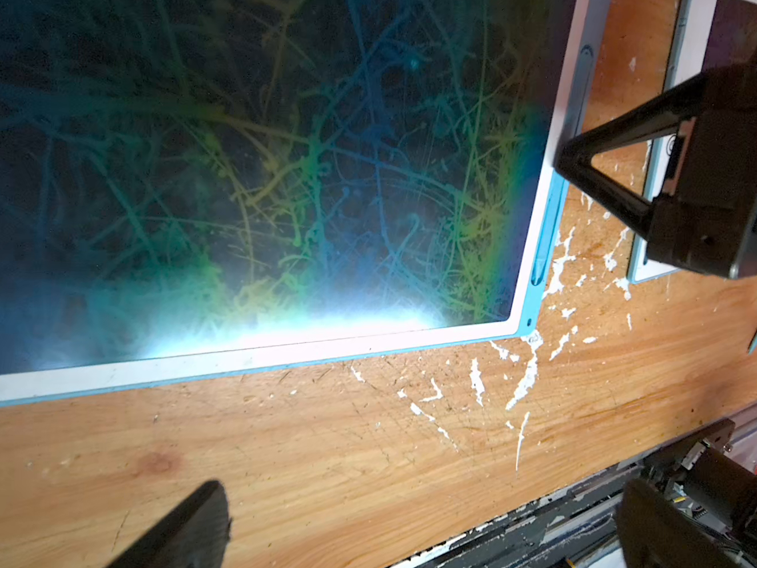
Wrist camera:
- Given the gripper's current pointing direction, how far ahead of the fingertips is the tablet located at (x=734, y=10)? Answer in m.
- Around 0.241 m forward.
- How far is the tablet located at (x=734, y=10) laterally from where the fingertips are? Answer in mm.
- 209 mm to the right.
